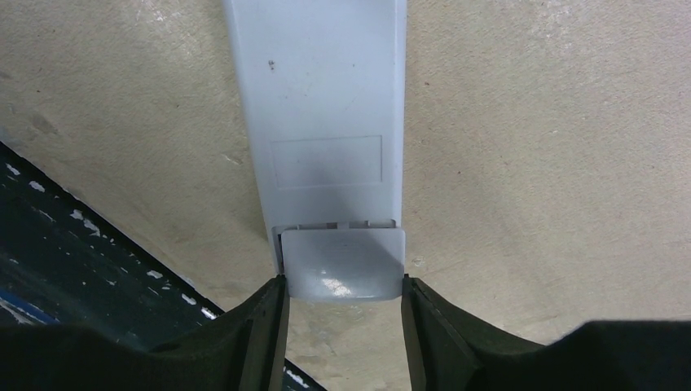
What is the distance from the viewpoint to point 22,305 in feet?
0.55

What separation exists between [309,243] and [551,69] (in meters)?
0.11

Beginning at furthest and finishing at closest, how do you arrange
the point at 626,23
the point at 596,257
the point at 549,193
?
1. the point at 596,257
2. the point at 549,193
3. the point at 626,23

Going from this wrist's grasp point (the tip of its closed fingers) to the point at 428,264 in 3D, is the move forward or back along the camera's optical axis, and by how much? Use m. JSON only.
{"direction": "forward", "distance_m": 0.025}

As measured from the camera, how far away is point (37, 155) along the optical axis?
0.14 m

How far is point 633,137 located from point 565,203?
3.6 cm

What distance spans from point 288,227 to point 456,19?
0.305 feet

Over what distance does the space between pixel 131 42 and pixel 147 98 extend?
0.72 inches

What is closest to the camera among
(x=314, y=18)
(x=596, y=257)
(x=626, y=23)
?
(x=314, y=18)

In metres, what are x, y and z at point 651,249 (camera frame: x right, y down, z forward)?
(0.151, 0.025, 0.176)

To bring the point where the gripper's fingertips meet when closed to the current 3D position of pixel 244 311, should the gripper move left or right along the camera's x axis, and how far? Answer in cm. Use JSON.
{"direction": "left", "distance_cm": 2.5}

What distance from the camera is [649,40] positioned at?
0.407 ft

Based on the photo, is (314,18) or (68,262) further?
(68,262)

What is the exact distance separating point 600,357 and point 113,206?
0.17 m

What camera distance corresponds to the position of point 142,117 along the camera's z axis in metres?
0.13

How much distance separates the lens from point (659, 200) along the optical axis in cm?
16.1

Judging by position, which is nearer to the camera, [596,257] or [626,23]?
[626,23]

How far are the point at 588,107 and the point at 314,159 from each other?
108mm

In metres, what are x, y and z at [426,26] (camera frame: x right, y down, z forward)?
(0.025, -0.058, 0.118)

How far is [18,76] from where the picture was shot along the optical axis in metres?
0.12

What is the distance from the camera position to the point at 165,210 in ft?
0.49

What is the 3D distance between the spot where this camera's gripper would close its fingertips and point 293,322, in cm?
6.4

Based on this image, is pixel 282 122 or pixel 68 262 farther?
pixel 68 262

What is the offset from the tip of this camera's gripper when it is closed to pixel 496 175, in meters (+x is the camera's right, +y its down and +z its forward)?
(0.063, -0.037, 0.001)

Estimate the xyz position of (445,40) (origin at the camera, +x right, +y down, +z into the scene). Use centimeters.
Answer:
(3.2, -5.5, 12.1)

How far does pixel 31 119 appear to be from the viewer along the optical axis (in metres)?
0.13

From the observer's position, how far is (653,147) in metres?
0.15
